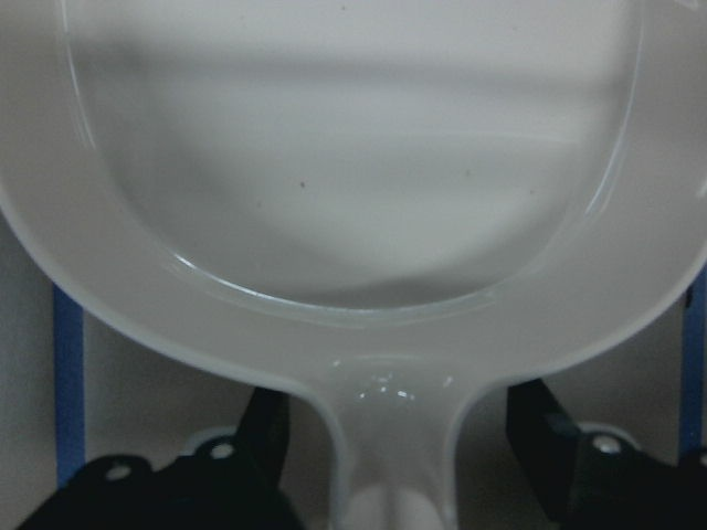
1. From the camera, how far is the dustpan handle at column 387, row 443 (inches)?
about 4.7 inches
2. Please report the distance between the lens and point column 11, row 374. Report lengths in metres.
about 0.175 metres
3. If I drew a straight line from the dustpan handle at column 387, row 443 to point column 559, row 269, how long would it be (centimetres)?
about 9.9 centimetres
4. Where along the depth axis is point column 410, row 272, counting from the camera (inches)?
about 7.4 inches
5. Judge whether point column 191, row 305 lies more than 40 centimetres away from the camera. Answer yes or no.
no
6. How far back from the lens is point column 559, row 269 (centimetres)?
about 18.4 centimetres
